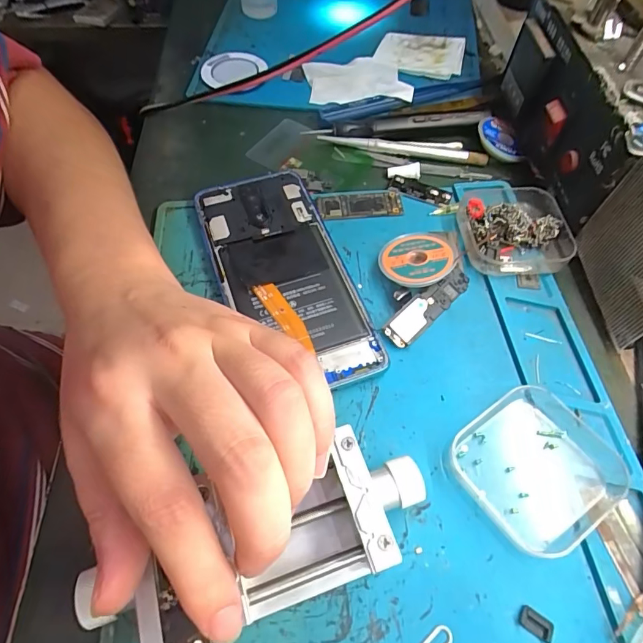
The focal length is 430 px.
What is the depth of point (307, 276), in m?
0.257
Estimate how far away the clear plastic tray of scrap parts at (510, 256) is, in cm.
27.4
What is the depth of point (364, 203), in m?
0.293
